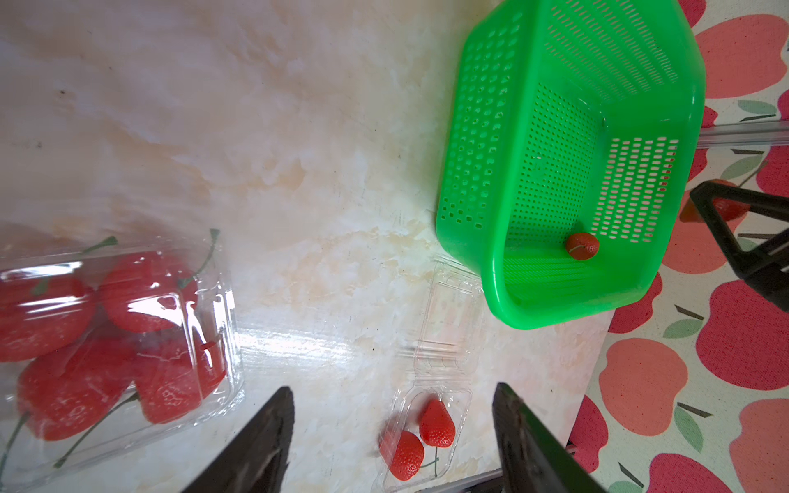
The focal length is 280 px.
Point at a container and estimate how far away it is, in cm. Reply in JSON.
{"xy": [121, 363], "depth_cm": 12.9}
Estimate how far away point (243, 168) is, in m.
0.173
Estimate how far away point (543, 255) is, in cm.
36.6
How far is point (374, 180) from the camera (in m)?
0.224
